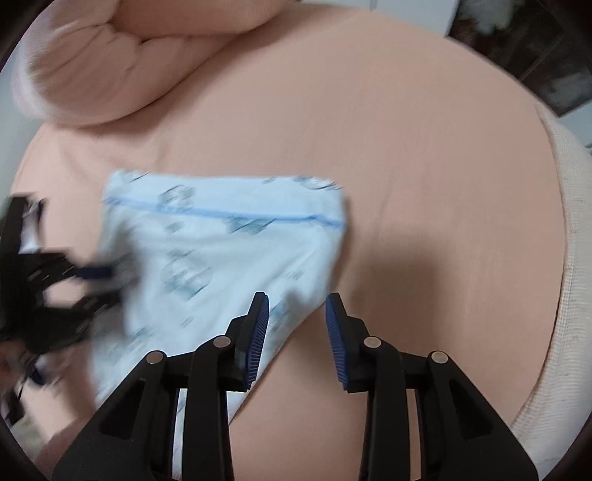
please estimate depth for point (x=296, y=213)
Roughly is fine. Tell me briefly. About 17 cm from the camera.
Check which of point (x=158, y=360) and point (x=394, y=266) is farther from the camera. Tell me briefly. My answer is point (x=394, y=266).
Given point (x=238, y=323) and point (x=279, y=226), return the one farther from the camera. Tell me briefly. It's point (x=279, y=226).
